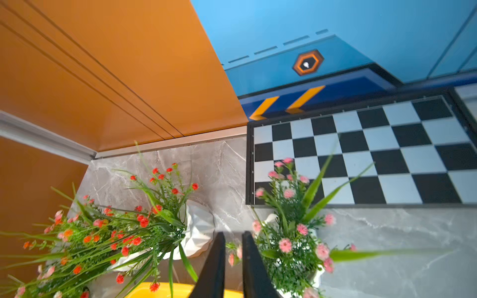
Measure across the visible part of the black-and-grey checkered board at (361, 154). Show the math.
True span ≈ 14.5 cm
Endpoints: (361, 109), (363, 204)
Span in pixels = sqrt((363 - 361)^2 + (204 - 109)^2) = 95 px
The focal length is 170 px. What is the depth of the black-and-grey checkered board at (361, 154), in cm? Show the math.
Distance = focal length * true span / span in pixels = 170 * 14.5 / 95 = 25.9 cm
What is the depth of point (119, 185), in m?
0.477
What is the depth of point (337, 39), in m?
0.240
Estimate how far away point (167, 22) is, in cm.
23.0
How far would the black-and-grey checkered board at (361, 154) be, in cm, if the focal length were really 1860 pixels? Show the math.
Distance = focal length * true span / span in pixels = 1860 * 14.5 / 95 = 283.9 cm
